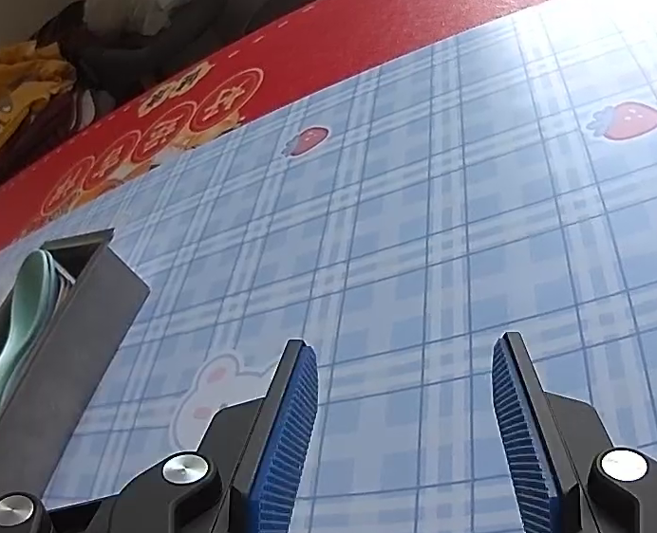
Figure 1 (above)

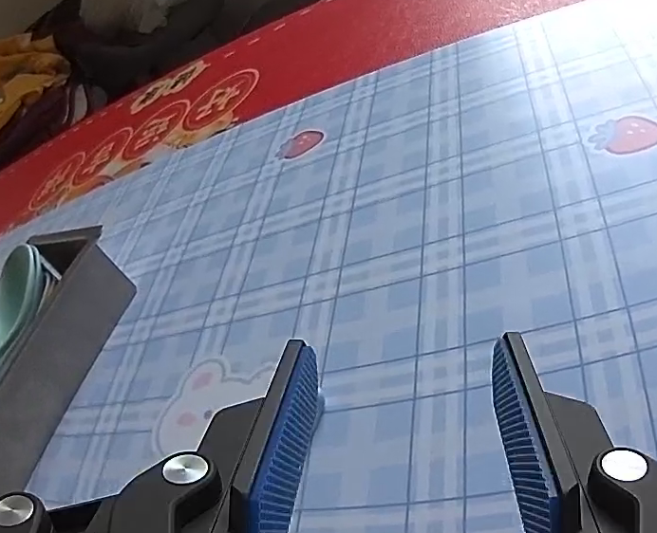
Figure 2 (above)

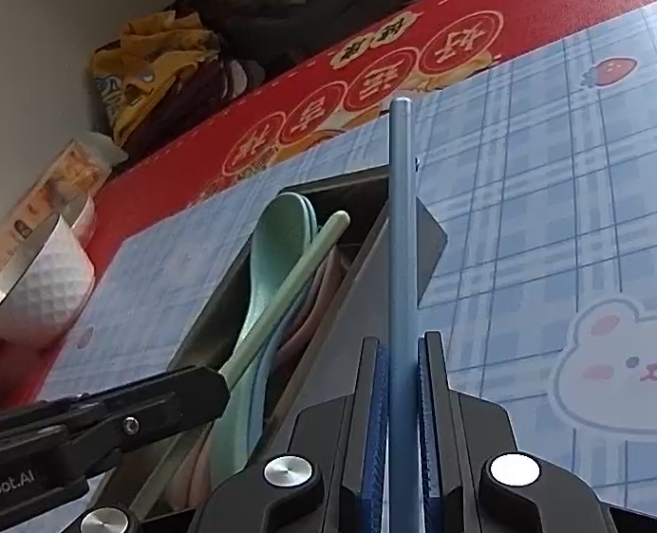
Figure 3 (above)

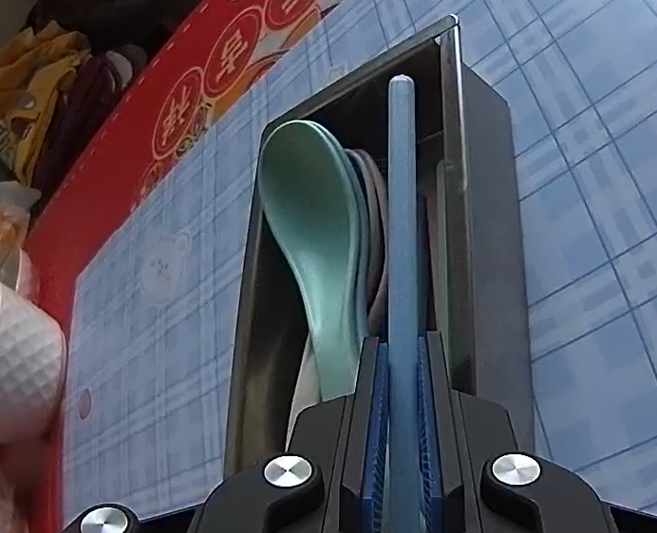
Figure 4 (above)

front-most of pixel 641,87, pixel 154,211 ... pixel 641,87
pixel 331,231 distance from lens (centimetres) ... 19.1
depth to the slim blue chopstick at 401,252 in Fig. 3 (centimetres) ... 14.8
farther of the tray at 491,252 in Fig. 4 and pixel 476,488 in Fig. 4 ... tray at 491,252 in Fig. 4
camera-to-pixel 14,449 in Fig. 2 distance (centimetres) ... 23.7
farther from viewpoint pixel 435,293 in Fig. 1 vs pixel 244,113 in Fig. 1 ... pixel 244,113 in Fig. 1
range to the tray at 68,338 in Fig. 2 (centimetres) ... 26.8
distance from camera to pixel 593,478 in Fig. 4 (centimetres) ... 13.3
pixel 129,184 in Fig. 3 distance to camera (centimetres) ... 76.4
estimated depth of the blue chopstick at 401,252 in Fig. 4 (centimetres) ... 14.4
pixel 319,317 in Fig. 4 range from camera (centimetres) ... 18.1
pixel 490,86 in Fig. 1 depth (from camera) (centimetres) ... 26.9
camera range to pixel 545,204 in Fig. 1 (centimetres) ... 20.0
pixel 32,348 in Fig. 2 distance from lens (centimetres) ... 24.9
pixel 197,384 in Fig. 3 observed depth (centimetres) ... 19.0
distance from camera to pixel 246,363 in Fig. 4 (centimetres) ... 19.2
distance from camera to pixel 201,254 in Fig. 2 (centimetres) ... 29.8
